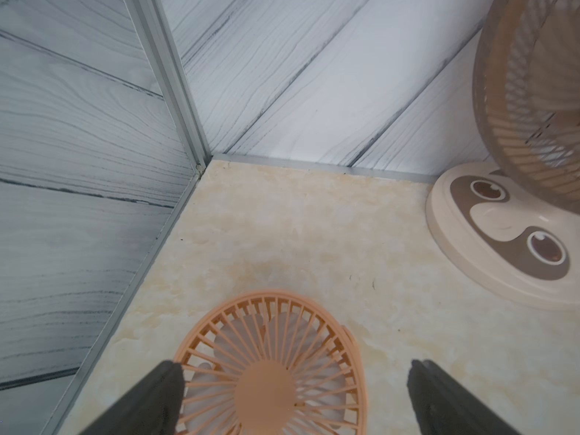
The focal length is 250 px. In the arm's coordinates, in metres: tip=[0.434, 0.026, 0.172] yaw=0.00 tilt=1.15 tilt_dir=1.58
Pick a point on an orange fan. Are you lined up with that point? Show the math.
Orange fan: pixel (270, 337)
Spot straight below the gripper: (285, 384)
Error right in the image ≈ -0.009 m
Error up in the image ≈ 0.026 m
Image right, in the arm's axes = (cos(yaw), sin(yaw)) = (cos(0.00), sin(0.00)) = (1.000, 0.000)
Image up, in the arm's axes = (-sin(yaw), cos(yaw)) = (0.000, 1.000)
Move = error right × image right + error up × image up = -0.009 × (1.000, 0.000) + 0.026 × (0.000, 1.000) = (-0.009, 0.026) m
Target = tip + move = (0.434, 0.026) + (-0.009, 0.026) = (0.425, 0.052) m
Length of the move = √((-0.009)² + 0.026²) = 0.028 m
Lined up (within 0.02 m)? 0.028 ≥ 0.02, so no
